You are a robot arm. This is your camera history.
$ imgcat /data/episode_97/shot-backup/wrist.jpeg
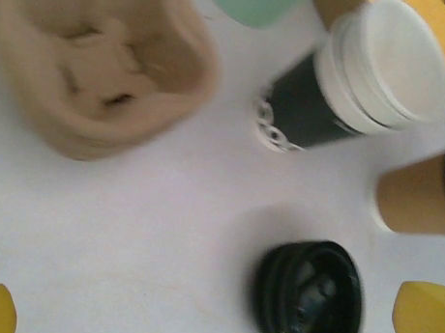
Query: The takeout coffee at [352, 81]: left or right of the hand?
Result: Right
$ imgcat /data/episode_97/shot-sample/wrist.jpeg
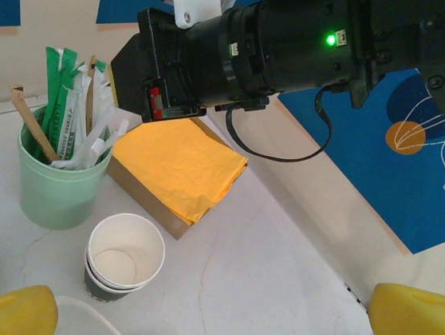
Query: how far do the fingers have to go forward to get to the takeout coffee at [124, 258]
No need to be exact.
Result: ~28 centimetres
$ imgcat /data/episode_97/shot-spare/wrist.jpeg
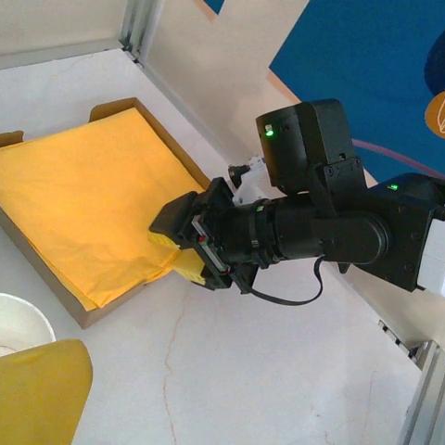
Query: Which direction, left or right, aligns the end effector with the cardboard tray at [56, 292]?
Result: Left
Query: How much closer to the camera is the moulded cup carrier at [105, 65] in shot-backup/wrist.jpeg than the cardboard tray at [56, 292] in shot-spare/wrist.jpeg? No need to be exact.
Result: 13 centimetres
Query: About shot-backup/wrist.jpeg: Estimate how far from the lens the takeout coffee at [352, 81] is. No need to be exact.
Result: ~24 centimetres
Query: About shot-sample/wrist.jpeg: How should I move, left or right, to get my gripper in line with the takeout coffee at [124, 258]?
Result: Left
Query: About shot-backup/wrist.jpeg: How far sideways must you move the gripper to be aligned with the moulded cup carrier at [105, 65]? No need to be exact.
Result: Left: 6 centimetres
